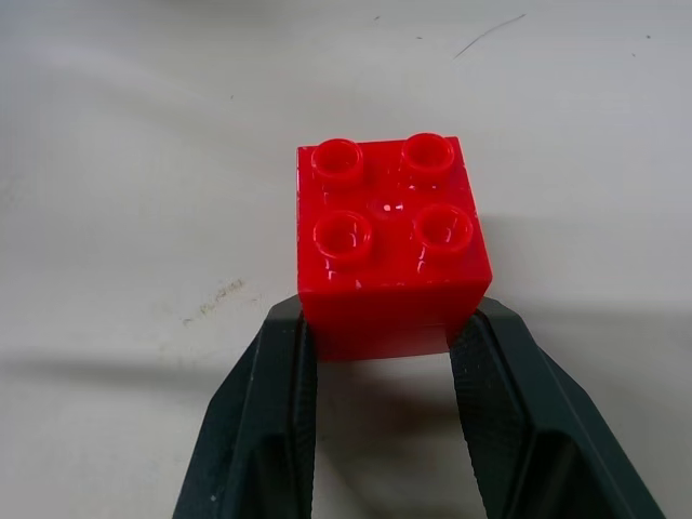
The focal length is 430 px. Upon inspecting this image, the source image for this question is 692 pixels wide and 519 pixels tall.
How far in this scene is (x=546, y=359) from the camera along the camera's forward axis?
0.068 m

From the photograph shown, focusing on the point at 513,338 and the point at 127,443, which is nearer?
the point at 513,338

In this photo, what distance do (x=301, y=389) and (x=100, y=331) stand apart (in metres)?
0.065

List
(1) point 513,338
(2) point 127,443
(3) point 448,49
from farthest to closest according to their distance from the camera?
(3) point 448,49
(2) point 127,443
(1) point 513,338

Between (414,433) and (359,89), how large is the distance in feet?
0.348

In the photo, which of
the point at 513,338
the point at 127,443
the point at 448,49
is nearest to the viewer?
the point at 513,338

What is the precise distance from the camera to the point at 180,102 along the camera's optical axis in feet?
0.467

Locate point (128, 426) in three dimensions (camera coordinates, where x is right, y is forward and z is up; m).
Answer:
(-0.047, 0.093, -0.037)

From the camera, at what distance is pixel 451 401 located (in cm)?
9.1

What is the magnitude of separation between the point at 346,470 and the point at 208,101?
0.392 feet

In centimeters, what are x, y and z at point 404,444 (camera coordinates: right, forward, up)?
(1.3, 8.8, -3.8)

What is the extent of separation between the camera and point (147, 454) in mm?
90

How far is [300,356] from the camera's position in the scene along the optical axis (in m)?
0.072

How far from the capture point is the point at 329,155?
7.8cm

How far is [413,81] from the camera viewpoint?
0.142 metres

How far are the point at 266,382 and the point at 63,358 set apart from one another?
66 millimetres

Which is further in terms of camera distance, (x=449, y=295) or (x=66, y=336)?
(x=66, y=336)

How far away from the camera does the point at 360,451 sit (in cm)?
8.8

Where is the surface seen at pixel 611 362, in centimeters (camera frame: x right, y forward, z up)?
(6.1, 9.5, -2.4)

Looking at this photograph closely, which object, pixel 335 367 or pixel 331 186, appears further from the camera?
pixel 335 367

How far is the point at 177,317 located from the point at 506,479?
8.0 centimetres

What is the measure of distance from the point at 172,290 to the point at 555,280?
0.096 m

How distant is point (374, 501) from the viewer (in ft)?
0.272
